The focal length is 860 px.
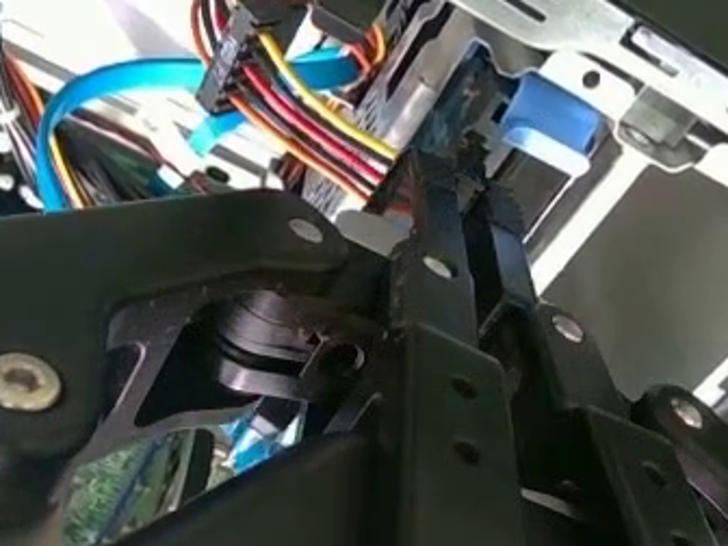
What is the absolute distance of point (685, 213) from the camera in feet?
0.776

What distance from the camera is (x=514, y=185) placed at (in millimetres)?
163

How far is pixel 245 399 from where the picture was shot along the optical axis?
0.358ft

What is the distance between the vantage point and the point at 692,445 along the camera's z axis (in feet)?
0.362

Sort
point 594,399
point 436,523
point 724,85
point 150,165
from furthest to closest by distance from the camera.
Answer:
point 150,165 → point 724,85 → point 594,399 → point 436,523

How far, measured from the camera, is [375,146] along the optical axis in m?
0.158

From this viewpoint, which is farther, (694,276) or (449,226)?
(694,276)

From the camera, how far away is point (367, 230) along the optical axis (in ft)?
0.424

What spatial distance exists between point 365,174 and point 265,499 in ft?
0.303

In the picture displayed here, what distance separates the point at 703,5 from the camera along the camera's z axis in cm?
12.2

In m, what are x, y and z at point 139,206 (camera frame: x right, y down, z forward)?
(-0.025, -0.007, 0.098)

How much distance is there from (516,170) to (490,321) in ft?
0.137

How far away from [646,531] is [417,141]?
0.313 ft

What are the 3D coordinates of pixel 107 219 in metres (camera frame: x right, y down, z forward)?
(-0.027, -0.006, 0.093)

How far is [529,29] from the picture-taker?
0.131 m

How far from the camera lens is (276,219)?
11.0 cm

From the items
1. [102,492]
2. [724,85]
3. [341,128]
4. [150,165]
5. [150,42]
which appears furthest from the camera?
[102,492]

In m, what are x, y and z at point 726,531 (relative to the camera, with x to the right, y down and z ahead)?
(0.045, 0.032, 0.105)

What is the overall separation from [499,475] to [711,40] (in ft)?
0.261

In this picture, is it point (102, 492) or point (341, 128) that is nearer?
point (341, 128)

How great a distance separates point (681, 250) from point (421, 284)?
0.139 m

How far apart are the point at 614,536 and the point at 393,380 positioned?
0.089 ft

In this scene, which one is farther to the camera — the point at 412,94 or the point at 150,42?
the point at 150,42
